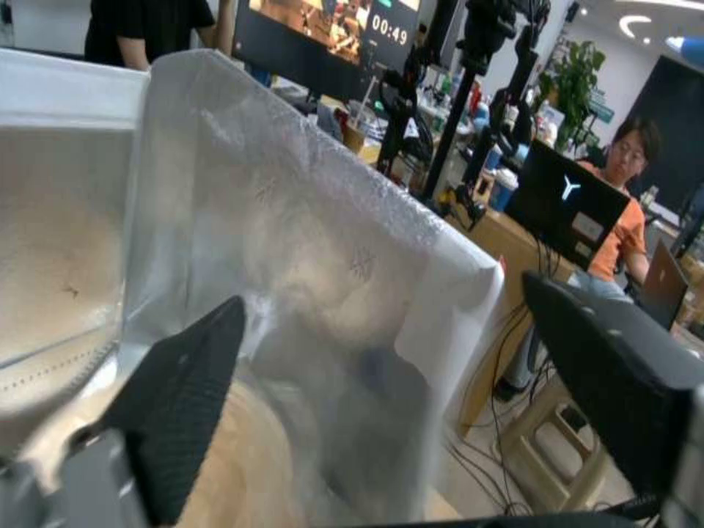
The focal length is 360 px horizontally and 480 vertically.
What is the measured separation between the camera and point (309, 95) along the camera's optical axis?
1.322 meters

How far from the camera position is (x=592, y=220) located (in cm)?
126.7

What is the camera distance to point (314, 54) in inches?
49.44

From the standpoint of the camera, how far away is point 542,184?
1.303 m

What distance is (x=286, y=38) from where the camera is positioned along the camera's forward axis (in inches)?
47.81

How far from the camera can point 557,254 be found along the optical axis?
50.85 inches

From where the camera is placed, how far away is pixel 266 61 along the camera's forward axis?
4.036 ft

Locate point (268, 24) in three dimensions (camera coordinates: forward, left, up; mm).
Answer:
(1182, 269, 608)

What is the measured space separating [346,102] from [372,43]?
0.177 metres

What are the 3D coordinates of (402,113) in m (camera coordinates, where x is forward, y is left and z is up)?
(0.769, -0.108, 0.252)

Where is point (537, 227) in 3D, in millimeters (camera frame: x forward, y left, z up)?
(1344, -690, 123)

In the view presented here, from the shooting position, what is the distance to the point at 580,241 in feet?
4.256

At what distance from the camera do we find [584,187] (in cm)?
125.4
